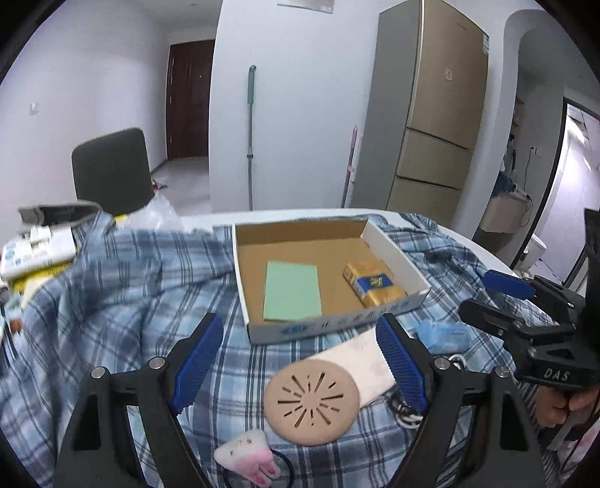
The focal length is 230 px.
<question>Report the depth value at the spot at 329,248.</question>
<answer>about 38.3 cm</answer>
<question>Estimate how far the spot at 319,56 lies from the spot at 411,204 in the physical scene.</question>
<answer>about 100.8 cm</answer>
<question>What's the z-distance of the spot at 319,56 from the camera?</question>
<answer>about 96.3 cm</answer>
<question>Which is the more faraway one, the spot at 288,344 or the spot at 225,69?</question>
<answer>the spot at 225,69</answer>
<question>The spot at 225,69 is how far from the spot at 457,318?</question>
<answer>about 144.4 cm</answer>
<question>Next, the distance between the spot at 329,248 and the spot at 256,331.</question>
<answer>about 21.2 cm</answer>
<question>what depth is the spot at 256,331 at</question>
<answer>about 21.0 cm</answer>
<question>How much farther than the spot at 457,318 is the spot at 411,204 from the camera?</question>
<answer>about 83.9 cm</answer>
